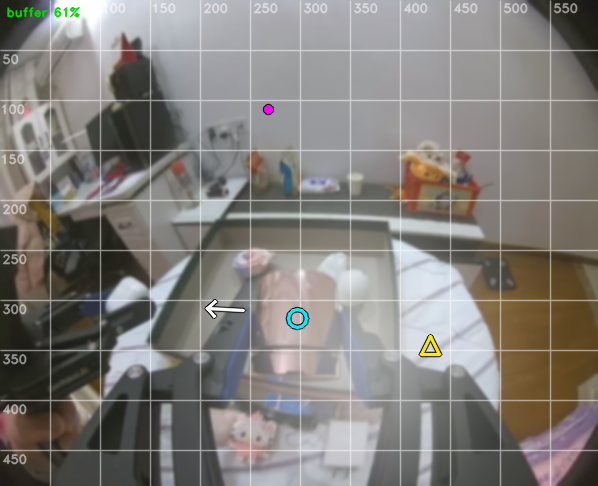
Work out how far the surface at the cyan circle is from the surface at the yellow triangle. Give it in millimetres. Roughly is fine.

223 mm

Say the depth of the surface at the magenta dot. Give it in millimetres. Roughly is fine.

938 mm

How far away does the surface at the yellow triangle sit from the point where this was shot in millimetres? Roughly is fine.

229 mm

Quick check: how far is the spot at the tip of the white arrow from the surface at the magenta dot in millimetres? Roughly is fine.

997 mm

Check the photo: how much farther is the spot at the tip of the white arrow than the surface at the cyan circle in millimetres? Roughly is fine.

219 mm

